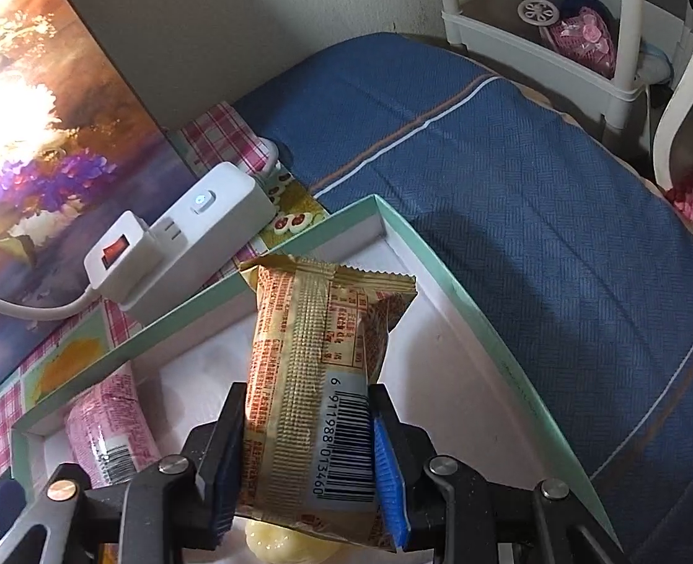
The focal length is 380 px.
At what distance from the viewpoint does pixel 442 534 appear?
0.207 ft

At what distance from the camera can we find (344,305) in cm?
11.9

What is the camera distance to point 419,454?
0.083m

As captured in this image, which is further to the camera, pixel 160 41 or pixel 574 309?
pixel 160 41

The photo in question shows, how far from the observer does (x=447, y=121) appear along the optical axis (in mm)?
247

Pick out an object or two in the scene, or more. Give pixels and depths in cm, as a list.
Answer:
- tan-and-yellow packet [316,377]: 10.4 cm
- pink snack packet [105,433]: 14.8 cm
- white shelf [545,42]: 33.3 cm
- pale round snack [291,545]: 11.1 cm

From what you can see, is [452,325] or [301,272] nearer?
[301,272]

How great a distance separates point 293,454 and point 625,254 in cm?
19.7

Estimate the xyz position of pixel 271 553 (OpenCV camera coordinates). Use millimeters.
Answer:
(-24, 97, 110)

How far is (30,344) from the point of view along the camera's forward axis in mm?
240

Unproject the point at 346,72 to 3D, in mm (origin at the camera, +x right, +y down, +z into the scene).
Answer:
(5, -190, 309)

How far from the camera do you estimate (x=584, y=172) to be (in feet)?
0.653

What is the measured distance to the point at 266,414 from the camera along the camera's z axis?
0.315 feet

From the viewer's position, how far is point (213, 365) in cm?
19.6

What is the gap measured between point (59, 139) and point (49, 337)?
0.557 ft

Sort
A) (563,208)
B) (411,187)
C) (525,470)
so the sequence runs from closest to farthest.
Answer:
1. (525,470)
2. (563,208)
3. (411,187)

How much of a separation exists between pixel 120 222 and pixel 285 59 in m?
0.241

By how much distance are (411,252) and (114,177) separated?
0.198 meters
